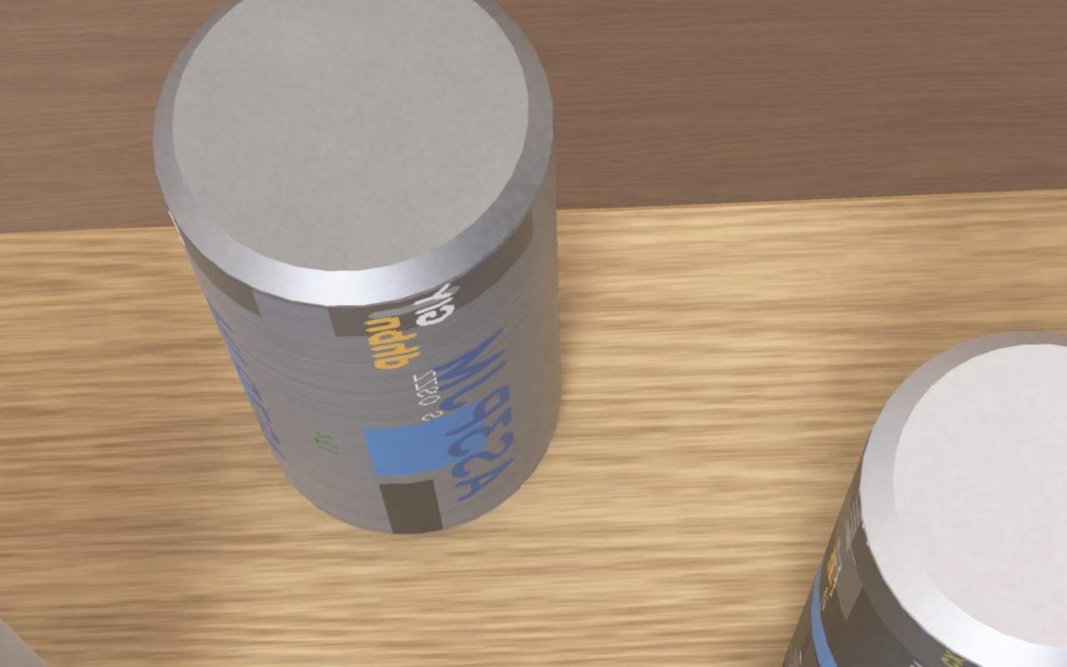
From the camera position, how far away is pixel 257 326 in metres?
0.312

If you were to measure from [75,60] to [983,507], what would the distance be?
1042 mm

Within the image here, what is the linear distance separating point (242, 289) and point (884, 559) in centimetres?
11.0

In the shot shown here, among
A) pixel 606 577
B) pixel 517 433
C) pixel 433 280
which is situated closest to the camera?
pixel 433 280

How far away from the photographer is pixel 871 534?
26.4 centimetres

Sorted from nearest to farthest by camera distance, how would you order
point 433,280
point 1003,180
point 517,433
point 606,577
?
1. point 433,280
2. point 517,433
3. point 606,577
4. point 1003,180

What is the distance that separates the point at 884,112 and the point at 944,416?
0.947 m

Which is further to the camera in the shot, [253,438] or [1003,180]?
[1003,180]

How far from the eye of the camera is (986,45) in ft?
3.958

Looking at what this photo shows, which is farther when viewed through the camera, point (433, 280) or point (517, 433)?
point (517, 433)

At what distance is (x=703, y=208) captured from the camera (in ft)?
1.422

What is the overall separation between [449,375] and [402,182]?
0.043 metres

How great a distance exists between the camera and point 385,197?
29.8cm

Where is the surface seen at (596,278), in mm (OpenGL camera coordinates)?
(14, 12, -427)

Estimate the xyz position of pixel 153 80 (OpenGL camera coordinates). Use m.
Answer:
(-0.245, 0.163, -1.211)

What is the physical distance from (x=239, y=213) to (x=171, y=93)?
2.7 centimetres

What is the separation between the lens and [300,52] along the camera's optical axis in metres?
0.309

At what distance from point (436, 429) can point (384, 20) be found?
79 millimetres

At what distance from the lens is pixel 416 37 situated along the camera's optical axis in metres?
0.310

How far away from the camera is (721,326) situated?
0.421 meters

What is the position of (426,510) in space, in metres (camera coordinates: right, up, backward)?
(-0.022, -0.036, -0.385)

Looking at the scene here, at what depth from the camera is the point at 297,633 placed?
0.394 meters

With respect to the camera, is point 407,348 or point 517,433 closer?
point 407,348
